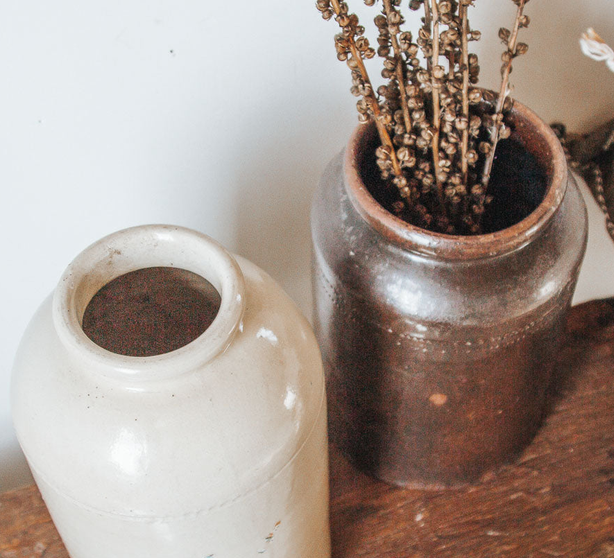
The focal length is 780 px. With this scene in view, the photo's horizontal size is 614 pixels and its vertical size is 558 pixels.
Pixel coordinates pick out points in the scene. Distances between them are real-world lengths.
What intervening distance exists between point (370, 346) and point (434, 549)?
8.6 inches

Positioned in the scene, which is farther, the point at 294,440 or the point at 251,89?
the point at 251,89

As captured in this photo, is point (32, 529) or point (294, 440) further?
point (32, 529)

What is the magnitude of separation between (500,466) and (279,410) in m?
0.35

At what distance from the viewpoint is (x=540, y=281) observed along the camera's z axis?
54 cm

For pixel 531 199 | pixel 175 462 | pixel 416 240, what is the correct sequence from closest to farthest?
pixel 175 462 < pixel 416 240 < pixel 531 199

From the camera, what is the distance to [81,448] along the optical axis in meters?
0.43

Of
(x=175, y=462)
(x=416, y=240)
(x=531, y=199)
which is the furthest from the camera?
(x=531, y=199)

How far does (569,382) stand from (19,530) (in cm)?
55

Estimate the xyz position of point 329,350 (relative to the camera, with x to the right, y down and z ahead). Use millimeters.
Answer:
(19, 60, 644)

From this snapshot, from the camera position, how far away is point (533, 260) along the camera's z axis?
54 centimetres

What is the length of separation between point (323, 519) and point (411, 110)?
306 mm

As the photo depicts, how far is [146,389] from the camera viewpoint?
423 millimetres

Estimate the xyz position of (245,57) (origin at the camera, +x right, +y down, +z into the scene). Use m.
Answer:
(-0.05, -0.17, 0.60)

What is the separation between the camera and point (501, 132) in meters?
0.54

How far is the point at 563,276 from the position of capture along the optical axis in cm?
55

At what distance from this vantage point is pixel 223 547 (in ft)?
1.59

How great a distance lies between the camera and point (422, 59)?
2.16 ft

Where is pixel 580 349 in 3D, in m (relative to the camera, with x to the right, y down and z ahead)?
(0.29, 0.08, 0.81)

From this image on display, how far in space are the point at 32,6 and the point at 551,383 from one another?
0.55 meters

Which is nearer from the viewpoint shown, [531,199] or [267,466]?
[267,466]

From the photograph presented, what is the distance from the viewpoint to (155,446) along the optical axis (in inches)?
16.7

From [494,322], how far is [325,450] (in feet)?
0.48
